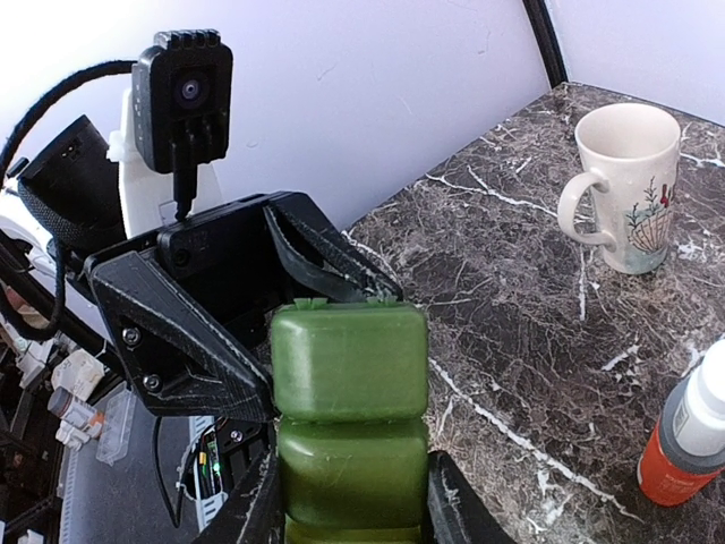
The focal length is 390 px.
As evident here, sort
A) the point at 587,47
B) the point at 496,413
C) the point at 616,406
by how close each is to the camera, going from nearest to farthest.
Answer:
the point at 616,406 → the point at 496,413 → the point at 587,47

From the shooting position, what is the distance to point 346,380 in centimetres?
8.3

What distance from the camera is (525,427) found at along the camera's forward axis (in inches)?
10.86

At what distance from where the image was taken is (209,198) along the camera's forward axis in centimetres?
17.0

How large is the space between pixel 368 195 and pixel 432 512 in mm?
597

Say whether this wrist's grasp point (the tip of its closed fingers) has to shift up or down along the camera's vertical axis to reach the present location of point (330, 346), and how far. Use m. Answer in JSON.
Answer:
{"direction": "up", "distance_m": 0.036}

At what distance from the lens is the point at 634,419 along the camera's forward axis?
0.228 metres

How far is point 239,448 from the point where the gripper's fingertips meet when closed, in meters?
0.364

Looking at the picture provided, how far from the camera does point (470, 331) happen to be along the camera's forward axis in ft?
1.209

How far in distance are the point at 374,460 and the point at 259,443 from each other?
1.194ft

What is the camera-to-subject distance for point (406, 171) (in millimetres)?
645

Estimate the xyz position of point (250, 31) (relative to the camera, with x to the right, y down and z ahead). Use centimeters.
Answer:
(-14.2, -34.0, 46.2)

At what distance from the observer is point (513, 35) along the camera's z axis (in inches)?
22.95

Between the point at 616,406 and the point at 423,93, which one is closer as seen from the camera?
the point at 616,406

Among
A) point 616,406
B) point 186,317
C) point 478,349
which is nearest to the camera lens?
point 186,317

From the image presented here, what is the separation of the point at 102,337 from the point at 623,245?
77.8 centimetres

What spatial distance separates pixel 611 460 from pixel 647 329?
120 millimetres

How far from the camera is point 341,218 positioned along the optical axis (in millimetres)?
646

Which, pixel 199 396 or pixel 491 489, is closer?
pixel 199 396

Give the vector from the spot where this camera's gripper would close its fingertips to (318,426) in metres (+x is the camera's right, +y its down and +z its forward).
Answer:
(-0.008, -0.017, -0.009)

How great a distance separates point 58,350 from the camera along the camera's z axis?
0.919 m

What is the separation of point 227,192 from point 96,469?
20.32 inches

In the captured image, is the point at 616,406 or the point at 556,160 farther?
the point at 556,160

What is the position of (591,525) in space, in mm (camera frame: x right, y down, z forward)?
(169, 177, 196)

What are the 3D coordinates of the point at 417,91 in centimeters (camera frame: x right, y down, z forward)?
(10.8, -29.8, 58.5)

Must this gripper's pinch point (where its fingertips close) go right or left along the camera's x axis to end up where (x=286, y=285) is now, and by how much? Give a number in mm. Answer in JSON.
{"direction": "left", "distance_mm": 31}

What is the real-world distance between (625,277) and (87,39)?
2.330 feet
